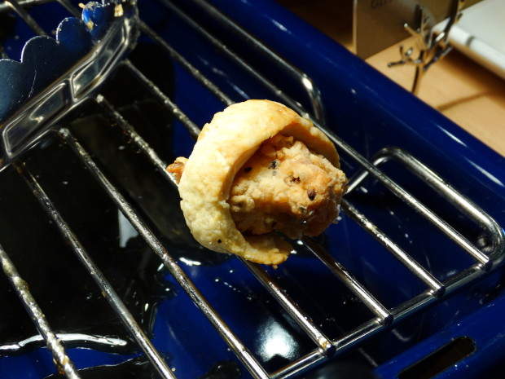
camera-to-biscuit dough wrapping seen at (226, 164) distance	273 mm
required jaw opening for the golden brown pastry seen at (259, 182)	55 mm
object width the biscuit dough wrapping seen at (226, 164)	51 mm
